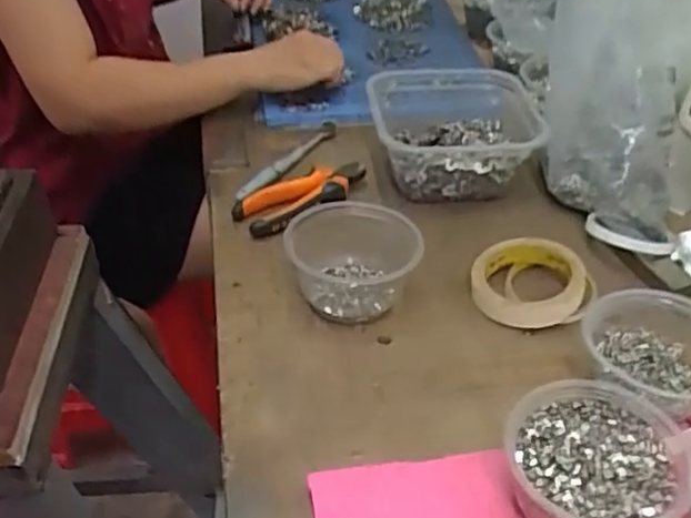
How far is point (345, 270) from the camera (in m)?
0.593
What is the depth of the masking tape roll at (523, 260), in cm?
64.0
